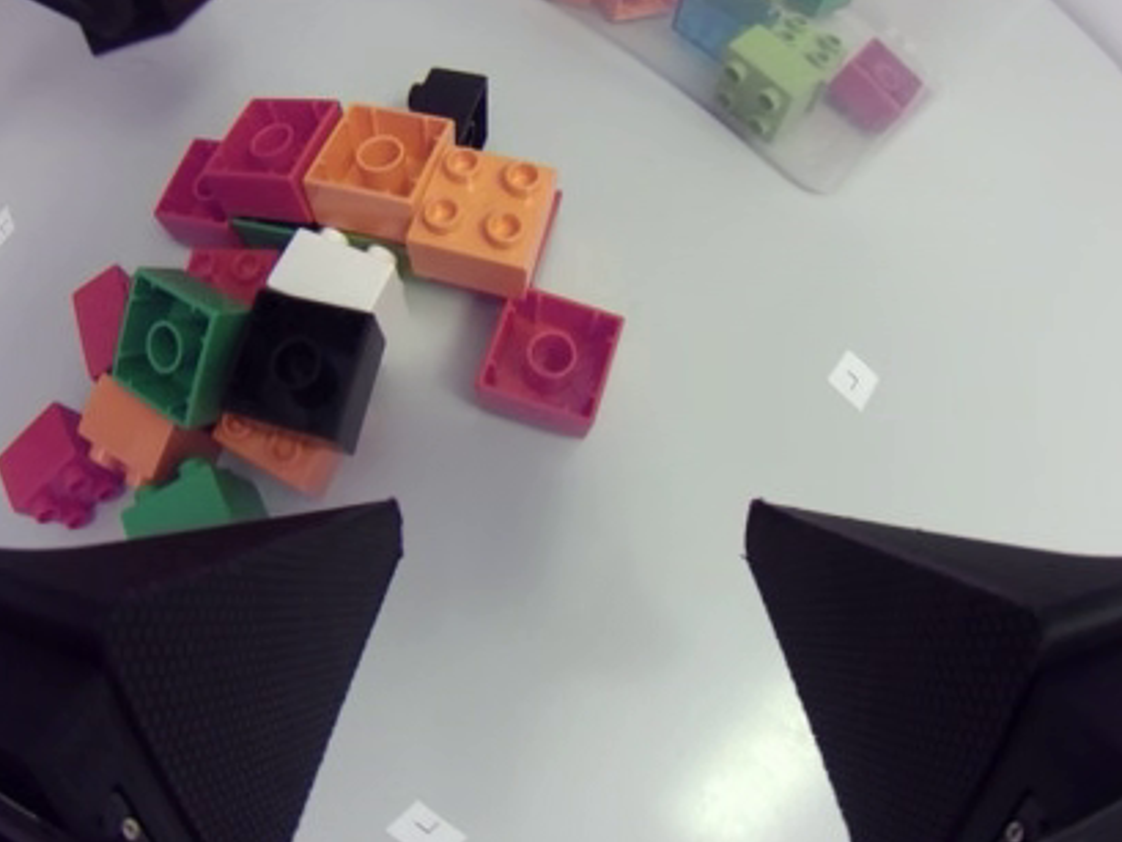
Between the green brick at (x=182, y=316) and the orange brick at (x=475, y=239), which has the larger pixel column number, counting from the image's left edge: the orange brick at (x=475, y=239) or the green brick at (x=182, y=316)?
Answer: The orange brick
If each half of the frame held a separate inventory, which half's inventory, right or left, would contain the green brick at (x=182, y=316)?
Answer: Left
